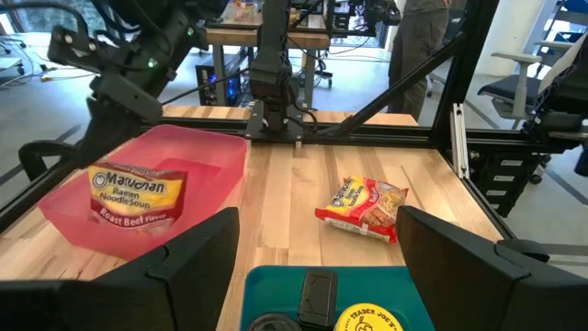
how far to the teal container at (378, 285) from gripper tips in each direction
Give it in inches. Answer: right 3.0 / down 6.7 / forward 6.2
What's the distance from the claw tips to the packet at (360, 211)? Give it in inches. Answer: 12.7
What translation of the gripper, in its own frame, lands the fingertips on the yellow-lidded jar at (364, 317)? Give it in inches. Answer: right 1.5 / down 4.7 / forward 2.7
